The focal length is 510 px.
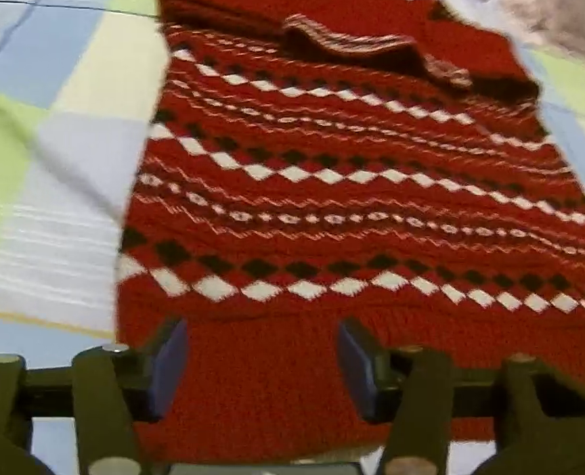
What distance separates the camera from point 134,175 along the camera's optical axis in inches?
11.81

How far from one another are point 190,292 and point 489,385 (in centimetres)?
18.5

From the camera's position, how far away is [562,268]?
34.4 cm

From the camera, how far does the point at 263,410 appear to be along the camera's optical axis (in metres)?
0.228

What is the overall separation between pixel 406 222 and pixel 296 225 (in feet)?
0.255

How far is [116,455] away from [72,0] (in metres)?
0.478

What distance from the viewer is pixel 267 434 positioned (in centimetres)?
22.2

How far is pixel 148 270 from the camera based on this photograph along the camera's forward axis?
253mm

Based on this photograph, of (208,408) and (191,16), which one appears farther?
(191,16)

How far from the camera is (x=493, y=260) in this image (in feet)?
1.090

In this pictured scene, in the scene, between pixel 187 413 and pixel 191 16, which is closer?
pixel 187 413

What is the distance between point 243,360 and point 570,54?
0.763m

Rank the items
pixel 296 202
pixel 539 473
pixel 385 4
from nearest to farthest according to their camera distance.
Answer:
pixel 539 473 → pixel 296 202 → pixel 385 4

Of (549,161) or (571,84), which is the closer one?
(549,161)

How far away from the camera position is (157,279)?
0.252 meters

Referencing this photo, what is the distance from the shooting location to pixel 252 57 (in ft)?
1.335

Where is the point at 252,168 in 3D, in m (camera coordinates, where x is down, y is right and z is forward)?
(-0.044, -0.026, 0.323)

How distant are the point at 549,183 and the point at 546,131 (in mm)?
95

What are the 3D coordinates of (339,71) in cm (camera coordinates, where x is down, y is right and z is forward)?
(-14.4, 4.2, 42.2)

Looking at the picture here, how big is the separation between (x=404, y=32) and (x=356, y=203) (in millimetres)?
248

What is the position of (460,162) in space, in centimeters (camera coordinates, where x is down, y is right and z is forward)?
(-6.0, 13.8, 39.4)

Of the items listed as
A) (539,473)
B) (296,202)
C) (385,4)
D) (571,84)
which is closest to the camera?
(539,473)

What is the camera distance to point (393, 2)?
51.9 cm
